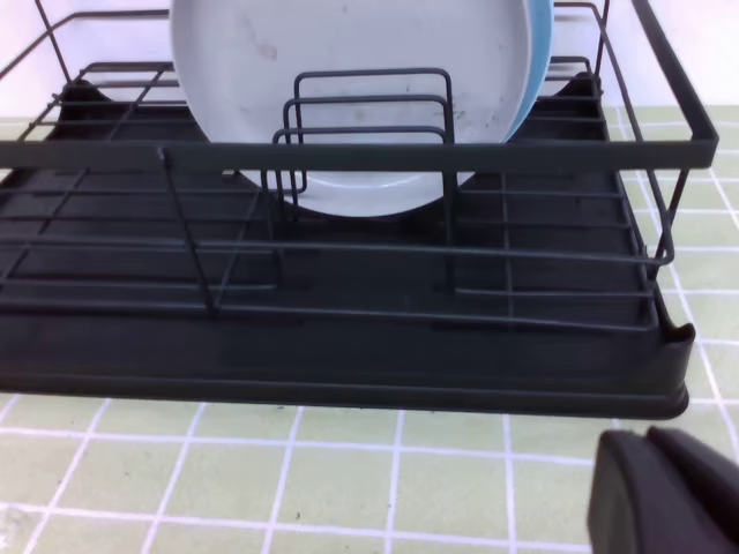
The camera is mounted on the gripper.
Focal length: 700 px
How much farther from the camera is the point at (282, 120) than the point at (56, 146)? Tell me briefly.
About 11.9 cm.
How far does the camera sit from the point at (67, 483)? Tell me briefly.
Maybe 29.1 cm.
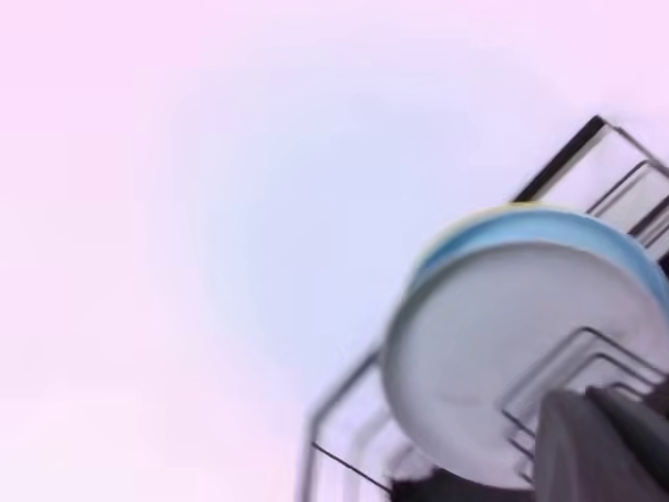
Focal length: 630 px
How far does the camera sit from the point at (216, 69)? Tell me briefly.
Maybe 51.9 cm.
